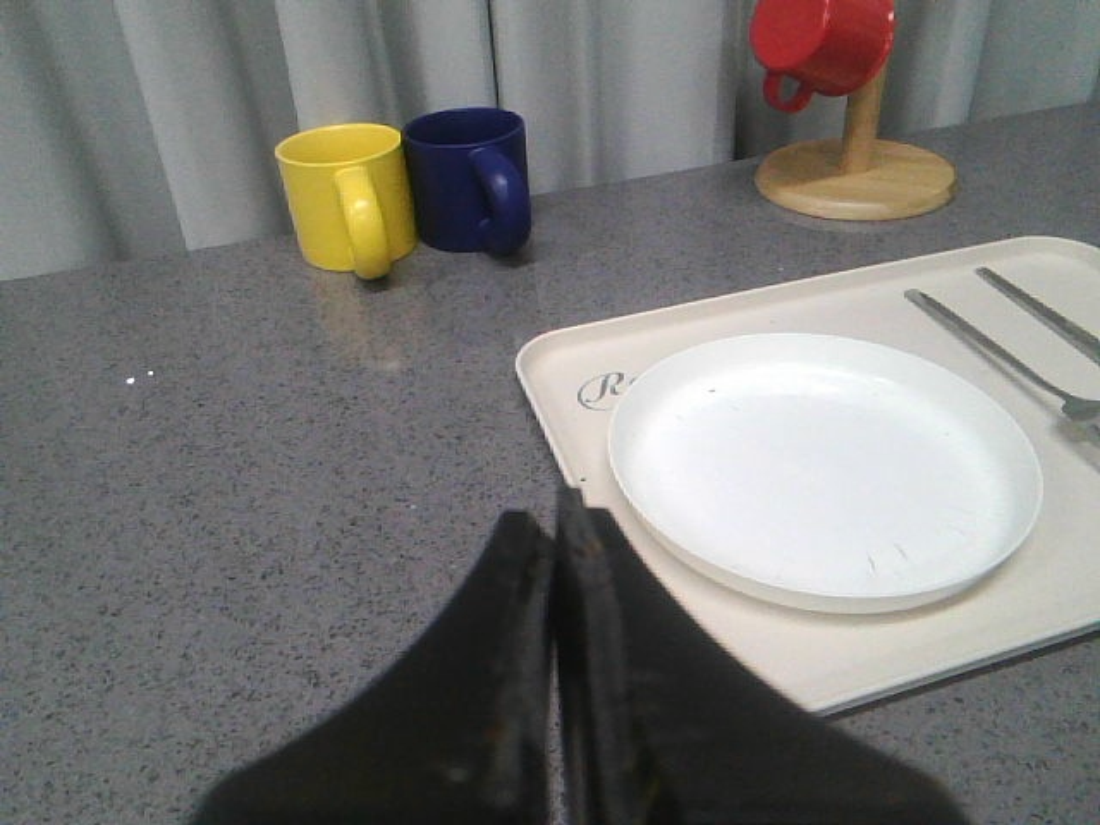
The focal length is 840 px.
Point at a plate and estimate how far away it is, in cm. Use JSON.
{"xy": [831, 473], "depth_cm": 39.2}
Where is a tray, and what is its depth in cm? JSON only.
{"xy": [831, 660], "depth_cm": 31.1}
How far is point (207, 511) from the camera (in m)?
0.402
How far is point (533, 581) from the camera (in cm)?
9.9
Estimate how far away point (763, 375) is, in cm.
45.8
